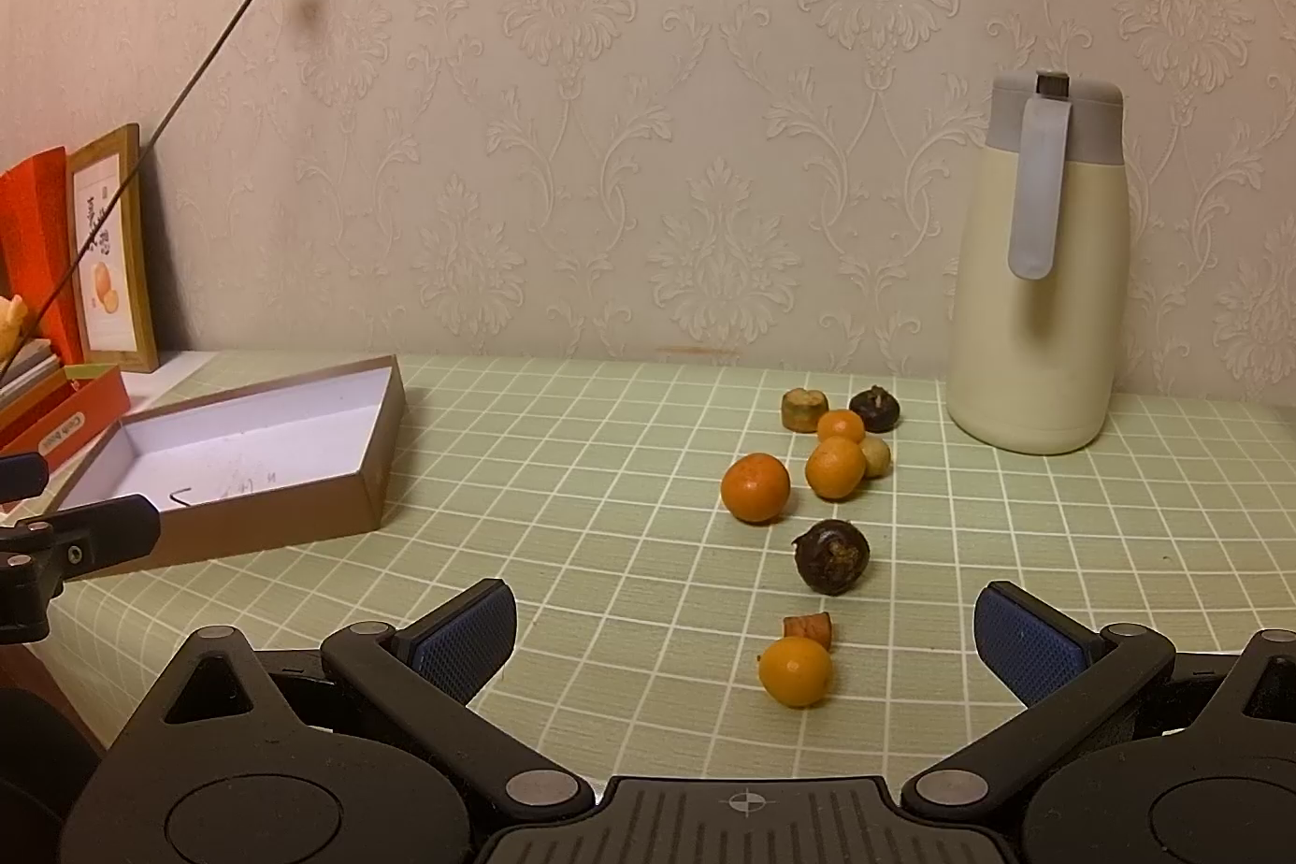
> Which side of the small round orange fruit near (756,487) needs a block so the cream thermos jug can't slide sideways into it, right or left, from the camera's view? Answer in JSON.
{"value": "right"}
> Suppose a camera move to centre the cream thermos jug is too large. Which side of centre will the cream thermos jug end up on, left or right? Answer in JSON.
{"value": "left"}
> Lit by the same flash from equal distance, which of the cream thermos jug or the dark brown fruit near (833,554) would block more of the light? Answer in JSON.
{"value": "the cream thermos jug"}
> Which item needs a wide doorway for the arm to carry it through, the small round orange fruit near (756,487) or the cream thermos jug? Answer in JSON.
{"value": "the cream thermos jug"}
